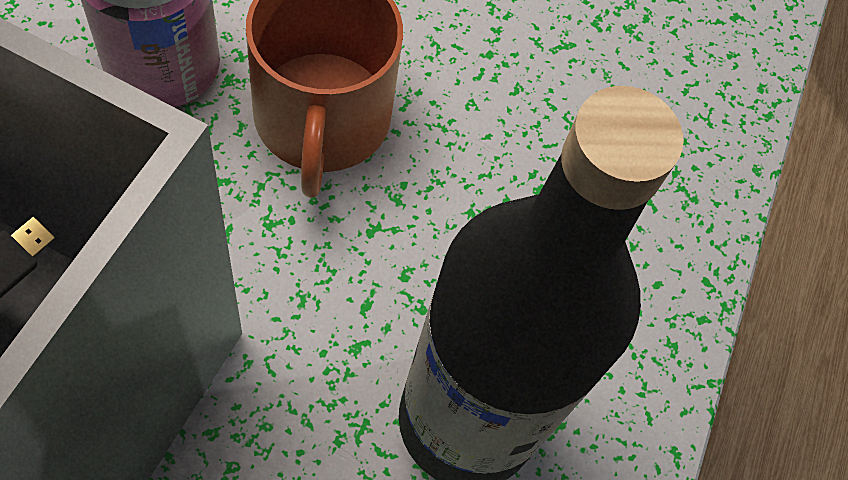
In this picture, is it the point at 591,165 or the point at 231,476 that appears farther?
the point at 231,476

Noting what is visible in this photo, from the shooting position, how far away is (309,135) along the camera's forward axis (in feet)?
1.736

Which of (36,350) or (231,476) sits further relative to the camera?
(231,476)

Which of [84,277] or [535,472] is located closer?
[84,277]

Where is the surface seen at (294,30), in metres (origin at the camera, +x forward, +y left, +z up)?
(0.603, 0.076, 0.123)

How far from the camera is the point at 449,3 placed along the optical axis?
2.180 ft

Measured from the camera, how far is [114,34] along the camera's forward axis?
541 mm

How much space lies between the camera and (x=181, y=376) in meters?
0.484

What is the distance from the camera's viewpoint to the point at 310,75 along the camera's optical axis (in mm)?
626

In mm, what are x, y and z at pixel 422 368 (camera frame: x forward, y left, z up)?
(442, 1, -55)

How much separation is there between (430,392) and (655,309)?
0.652ft

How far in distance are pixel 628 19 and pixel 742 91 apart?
0.087 metres

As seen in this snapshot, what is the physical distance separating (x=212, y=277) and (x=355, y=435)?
0.136 m

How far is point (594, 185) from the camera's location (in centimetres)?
28.1

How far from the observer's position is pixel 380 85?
54.4 cm

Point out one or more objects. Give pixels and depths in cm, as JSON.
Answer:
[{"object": "mug", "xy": [323, 61], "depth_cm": 63.1}]

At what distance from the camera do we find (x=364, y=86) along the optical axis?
0.532 meters

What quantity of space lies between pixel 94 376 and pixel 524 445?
187 millimetres
